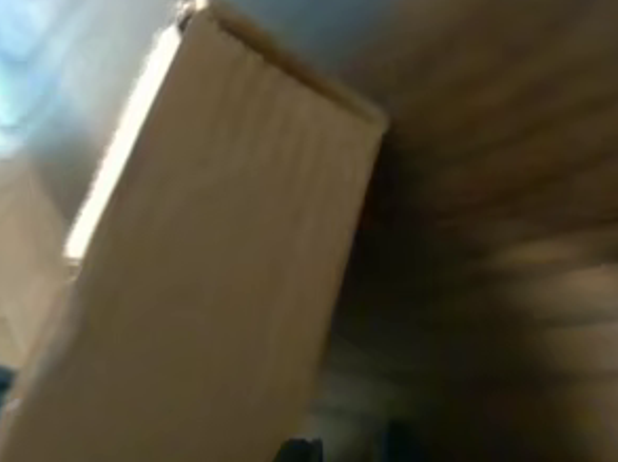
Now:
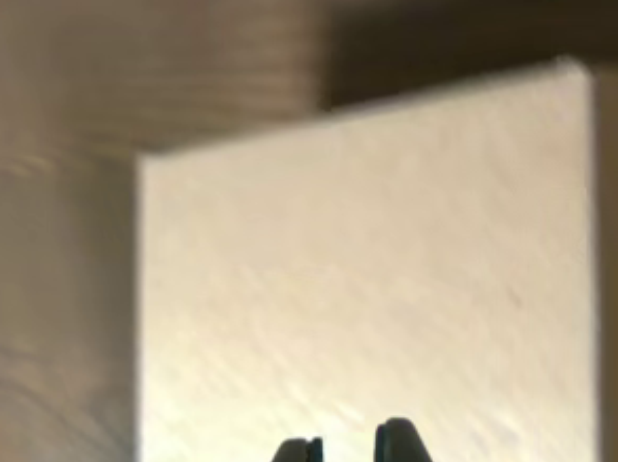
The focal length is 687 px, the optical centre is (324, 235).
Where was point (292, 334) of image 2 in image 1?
out of view
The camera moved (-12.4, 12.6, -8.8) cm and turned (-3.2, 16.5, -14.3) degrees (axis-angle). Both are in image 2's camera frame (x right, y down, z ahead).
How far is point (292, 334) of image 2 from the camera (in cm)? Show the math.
Same point in image 1: out of view, so can't triangulate
Depth by eye ~ 23.3 cm
